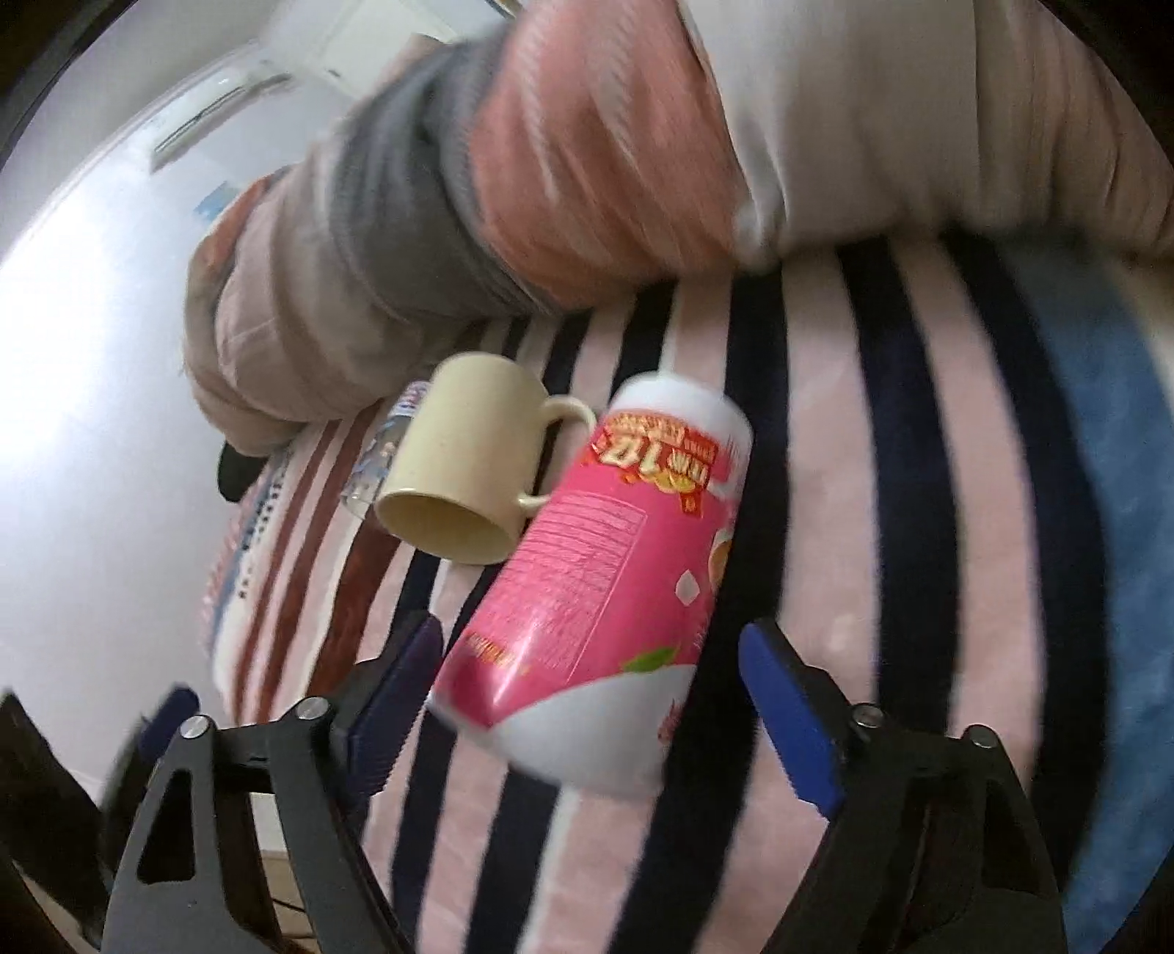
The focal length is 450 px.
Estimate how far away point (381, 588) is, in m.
0.30
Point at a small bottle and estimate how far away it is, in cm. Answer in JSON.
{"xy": [365, 481], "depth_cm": 28.4}
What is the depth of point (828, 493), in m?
0.15
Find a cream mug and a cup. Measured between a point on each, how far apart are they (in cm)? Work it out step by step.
Cream mug: pixel (454, 494), depth ≈ 19.9 cm
Cup: pixel (569, 674), depth ≈ 10.2 cm
Difference across the image ≈ 7.0 cm
Depth difference = 19.9 - 10.2 = 9.7 cm
Straight-line distance = √(difference across the image² + depth difference²) = √(7.0² + 9.7²) = 12.0 cm
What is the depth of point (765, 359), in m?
0.19
